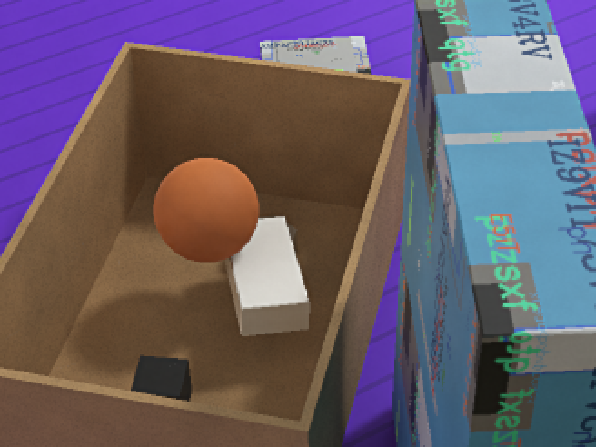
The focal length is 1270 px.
which is nearer, the box at pixel (506, 355) or pixel (233, 373)
Answer in JSON.
Answer: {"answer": "box at pixel (506, 355)"}
What's the z-distance of the block at pixel (268, 282) from the camera in meters? Answer in JSON.
Answer: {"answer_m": 0.801}
distance camera the ball at pixel (206, 209)
In meters, please. Answer in JSON.
Answer: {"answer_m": 0.778}
Please tell me the depth of pixel (593, 255) as seen from the camera. In meters, please. Answer in JSON.
Answer: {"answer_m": 0.466}
How far does pixel (79, 366) lie from the point of view of this shot in meters? Answer in JSON.
Answer: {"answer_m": 0.821}
